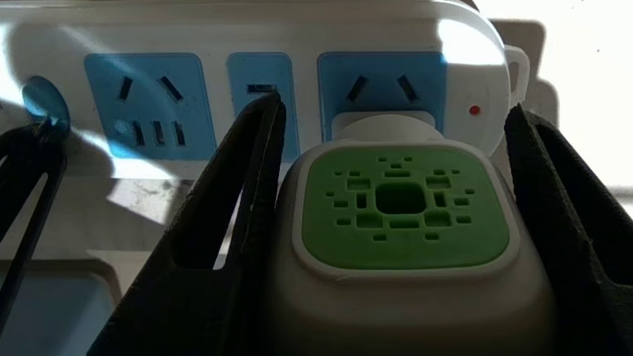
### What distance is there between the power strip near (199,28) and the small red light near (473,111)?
8.8 cm

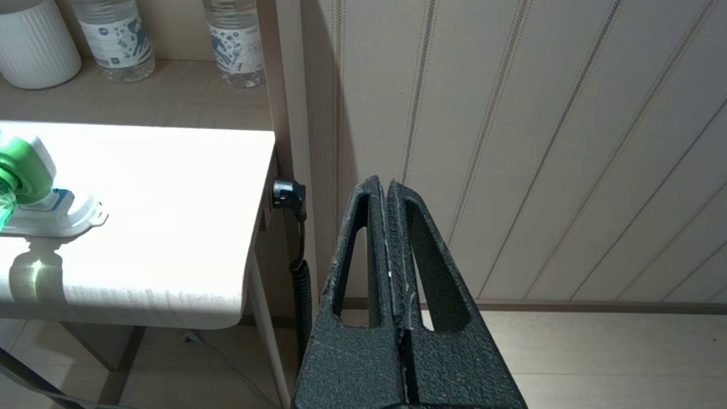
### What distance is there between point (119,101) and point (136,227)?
25.6 cm

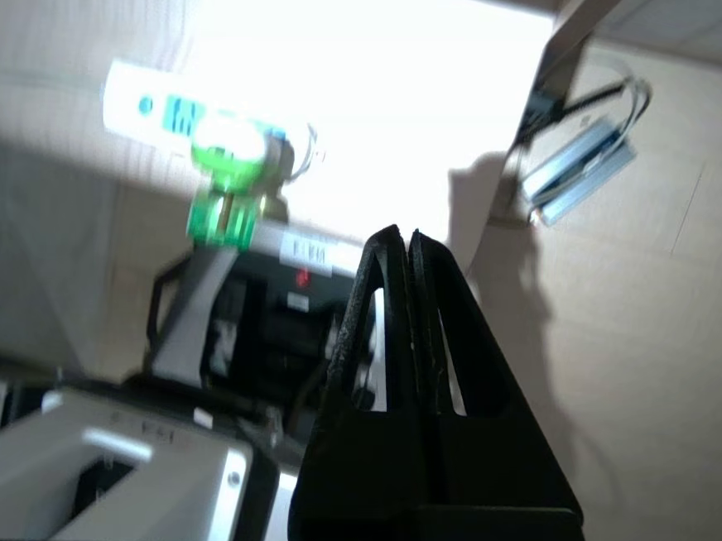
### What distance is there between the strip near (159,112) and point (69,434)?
27.7 cm

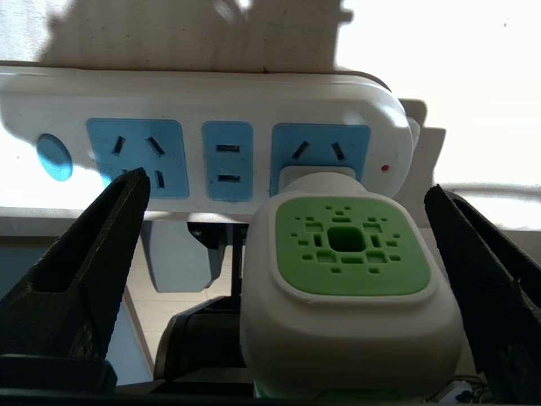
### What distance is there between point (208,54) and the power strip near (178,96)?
2.6 cm

